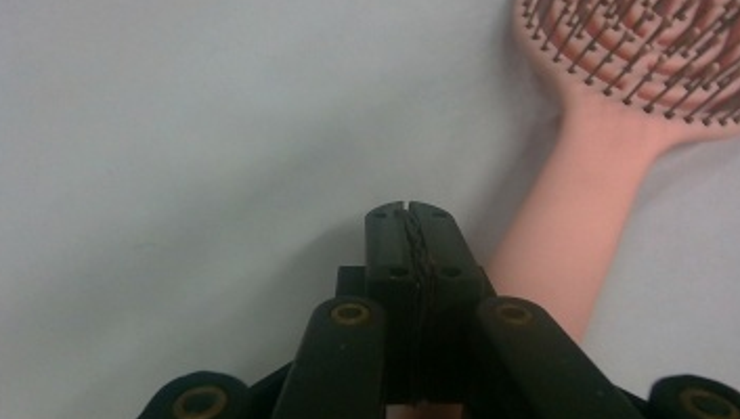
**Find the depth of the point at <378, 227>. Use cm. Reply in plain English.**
The camera sees the point at <378, 227> at a depth of 9.3 cm.

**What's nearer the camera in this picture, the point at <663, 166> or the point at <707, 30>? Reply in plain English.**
Of the point at <663, 166> and the point at <707, 30>, the shallower in depth is the point at <707, 30>.

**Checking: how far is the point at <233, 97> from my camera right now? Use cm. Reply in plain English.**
By my estimate, the point at <233, 97> is 13.5 cm from the camera.

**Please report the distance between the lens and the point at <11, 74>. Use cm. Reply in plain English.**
From where the picture was taken, the point at <11, 74> is about 14.2 cm away.

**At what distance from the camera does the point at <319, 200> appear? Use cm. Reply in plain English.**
The range from the camera to the point at <319, 200> is 12.5 cm.

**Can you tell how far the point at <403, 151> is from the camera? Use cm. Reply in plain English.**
The z-distance from the camera to the point at <403, 151> is 12.7 cm.

